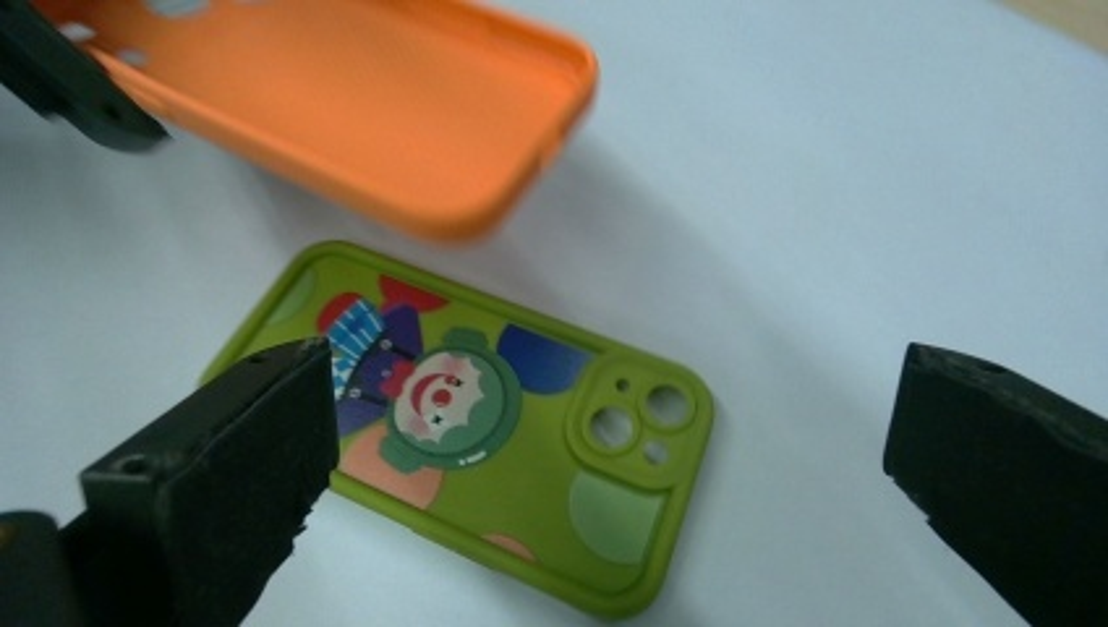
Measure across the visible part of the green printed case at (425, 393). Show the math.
Real size ≈ 15.0 cm
Edge pixels: (251, 313), (683, 512)
Size in pixels = √((683 − 251)² + (512 − 313)²) = 476 px
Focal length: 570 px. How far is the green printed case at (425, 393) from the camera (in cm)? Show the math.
Distance from the camera = focal length × real size ÷ size in pixels = 570 × 15.0 ÷ 476 = 18.0 cm
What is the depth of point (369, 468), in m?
0.164
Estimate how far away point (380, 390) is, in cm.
17.6
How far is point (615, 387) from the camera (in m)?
0.173
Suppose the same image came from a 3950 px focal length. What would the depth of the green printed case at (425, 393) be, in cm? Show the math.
Distance from the camera = focal length × real size ÷ size in pixels = 3950 × 15.0 ÷ 476 = 124.5 cm
